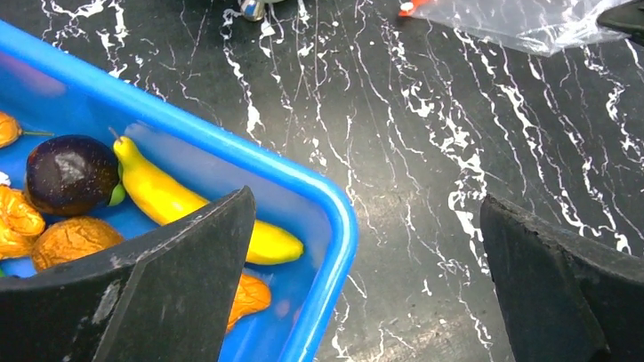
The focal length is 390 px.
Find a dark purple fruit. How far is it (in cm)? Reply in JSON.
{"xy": [74, 186], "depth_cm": 27.6}
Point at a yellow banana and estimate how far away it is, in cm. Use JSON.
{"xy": [165, 201], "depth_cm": 30.4}
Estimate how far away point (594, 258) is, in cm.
8.2
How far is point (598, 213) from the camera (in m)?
0.464
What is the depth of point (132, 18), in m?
0.392
